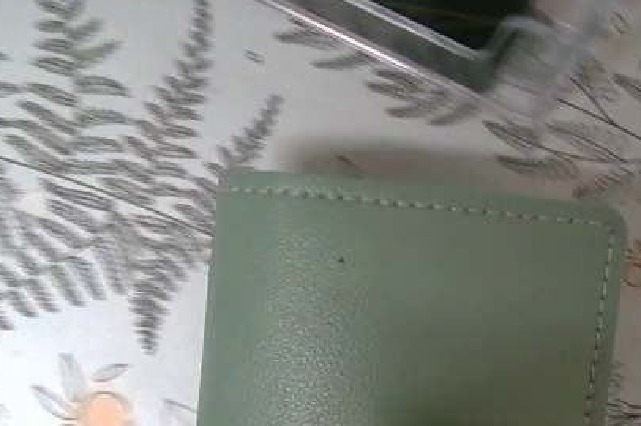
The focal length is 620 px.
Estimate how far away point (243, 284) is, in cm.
10.6
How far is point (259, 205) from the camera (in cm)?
10.5
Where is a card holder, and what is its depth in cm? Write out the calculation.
Pixel: (411, 335)
Opposite edges: (202, 377), (603, 409)
Size in the image = sqrt((603 - 202)^2 + (409 - 377)^2) = 402 px
Actual size: about 7.0 cm
Distance from the camera = focal length * actual size / size in the image = 620 * 7.0 / 402 = 10.8 cm
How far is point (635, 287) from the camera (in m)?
0.13
